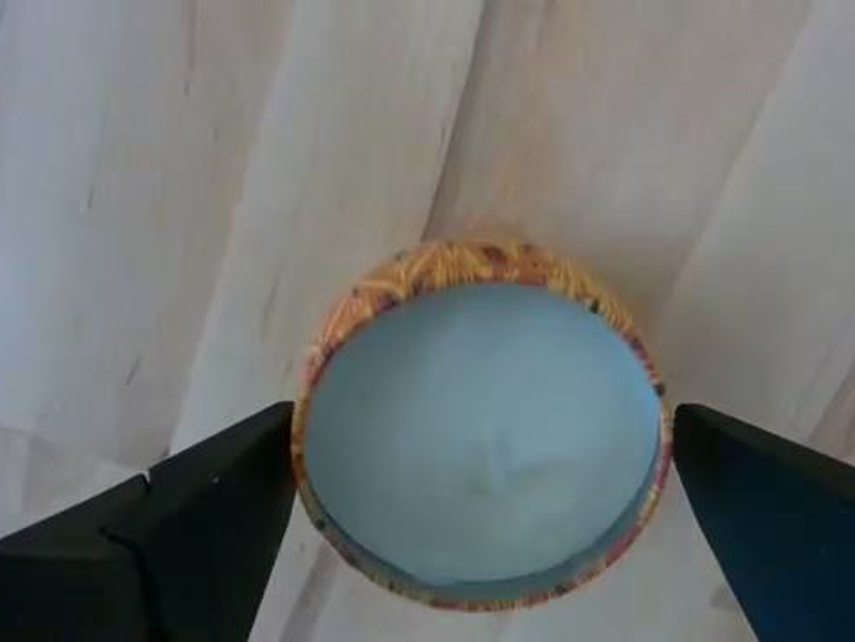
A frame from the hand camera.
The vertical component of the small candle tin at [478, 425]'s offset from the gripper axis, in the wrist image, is 8 mm up.
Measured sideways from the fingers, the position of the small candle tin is 4 mm to the left.
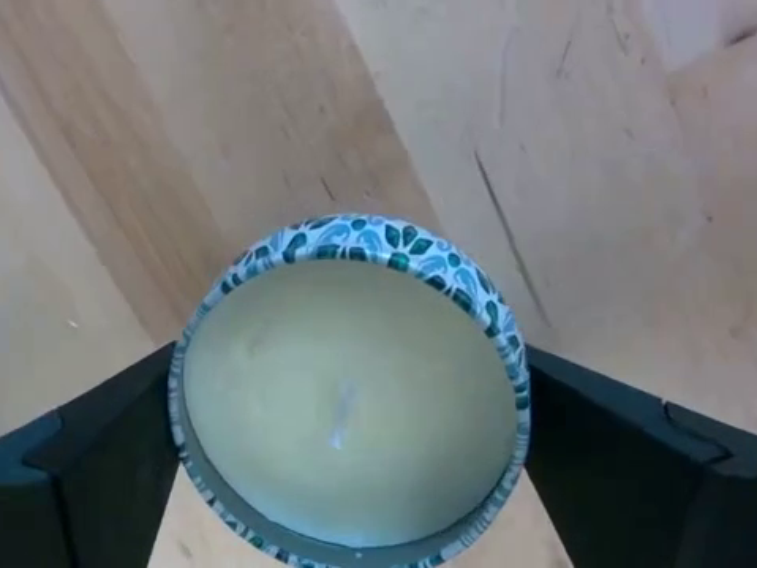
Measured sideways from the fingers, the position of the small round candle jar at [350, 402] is 4 mm to the left.
